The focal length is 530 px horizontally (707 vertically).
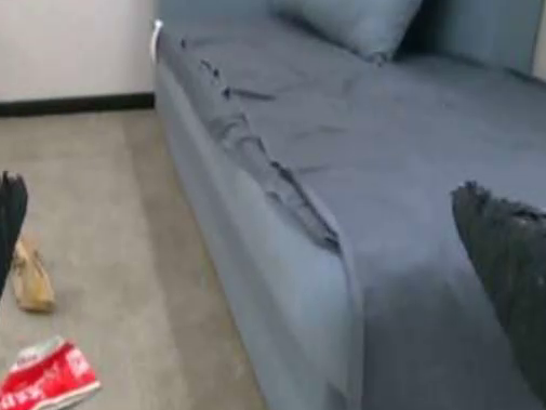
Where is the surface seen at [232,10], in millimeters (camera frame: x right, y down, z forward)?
(-140, -494, 1770)

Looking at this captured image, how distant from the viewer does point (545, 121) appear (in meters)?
1.016

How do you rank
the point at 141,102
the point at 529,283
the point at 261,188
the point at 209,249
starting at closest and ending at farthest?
the point at 529,283
the point at 261,188
the point at 209,249
the point at 141,102

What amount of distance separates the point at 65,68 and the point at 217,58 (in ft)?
2.876

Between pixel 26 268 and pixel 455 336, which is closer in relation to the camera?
pixel 455 336

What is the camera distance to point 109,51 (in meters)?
1.845

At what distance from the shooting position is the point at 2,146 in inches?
61.98

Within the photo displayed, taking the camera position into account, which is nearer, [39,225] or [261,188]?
[261,188]

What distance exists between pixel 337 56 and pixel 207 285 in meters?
0.521

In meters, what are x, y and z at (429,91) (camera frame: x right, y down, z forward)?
(0.311, -0.173, 1.116)

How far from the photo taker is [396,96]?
1073 mm

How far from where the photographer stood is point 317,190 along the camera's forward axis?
694 millimetres

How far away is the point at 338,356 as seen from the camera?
588 mm

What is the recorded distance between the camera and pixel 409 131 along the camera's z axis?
2.980 feet

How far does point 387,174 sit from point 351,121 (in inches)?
7.18

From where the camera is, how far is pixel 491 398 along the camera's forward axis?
25.81 inches

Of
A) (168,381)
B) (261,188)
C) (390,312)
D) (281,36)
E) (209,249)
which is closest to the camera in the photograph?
(390,312)

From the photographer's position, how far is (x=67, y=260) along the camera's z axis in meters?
1.133

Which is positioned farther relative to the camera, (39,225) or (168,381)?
(39,225)

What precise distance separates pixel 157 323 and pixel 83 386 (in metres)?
0.196

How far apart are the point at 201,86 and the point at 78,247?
1.358 ft

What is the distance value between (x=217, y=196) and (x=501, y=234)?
0.883m

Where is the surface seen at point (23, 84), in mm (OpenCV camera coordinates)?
(-889, -322, 1764)
